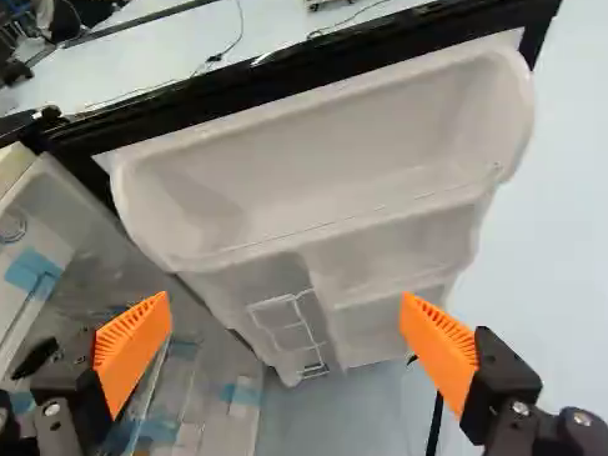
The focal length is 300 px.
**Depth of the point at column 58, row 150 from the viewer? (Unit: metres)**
It's 0.263 metres away.

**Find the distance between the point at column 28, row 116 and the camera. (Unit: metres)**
Depth: 0.253 metres.

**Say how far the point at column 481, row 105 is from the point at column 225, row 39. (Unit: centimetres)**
Looks like 309.4 centimetres.

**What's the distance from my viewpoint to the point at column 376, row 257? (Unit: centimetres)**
That's 40.5 centimetres.

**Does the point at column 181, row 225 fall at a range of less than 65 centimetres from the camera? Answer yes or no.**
Yes.

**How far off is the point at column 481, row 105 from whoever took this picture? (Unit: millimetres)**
It's 304 millimetres away.

